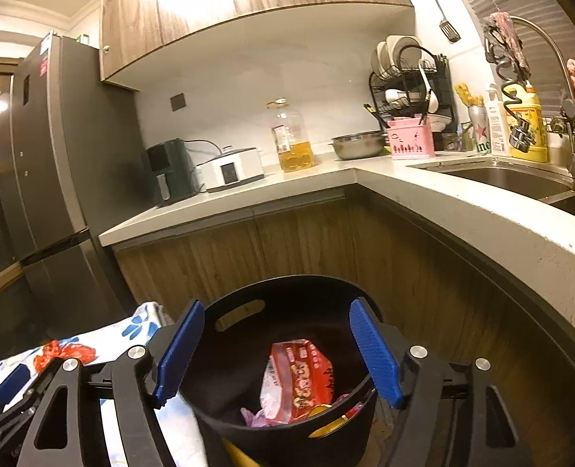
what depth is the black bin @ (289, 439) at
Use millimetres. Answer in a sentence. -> The camera's distance to the black bin @ (289, 439) comes out to 133 mm.
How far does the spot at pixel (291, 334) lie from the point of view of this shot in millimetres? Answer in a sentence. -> The spot at pixel (291, 334) is at a depth of 356 mm.
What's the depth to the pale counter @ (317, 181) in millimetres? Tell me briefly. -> The pale counter @ (317, 181) is at a depth of 717 mm.
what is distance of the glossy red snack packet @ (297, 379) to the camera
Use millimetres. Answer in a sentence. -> From the lens, the glossy red snack packet @ (297, 379) is about 328 mm away.
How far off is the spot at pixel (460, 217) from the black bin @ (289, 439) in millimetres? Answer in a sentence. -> The 3D distance between the black bin @ (289, 439) and the spot at pixel (460, 217) comes to 274 mm.
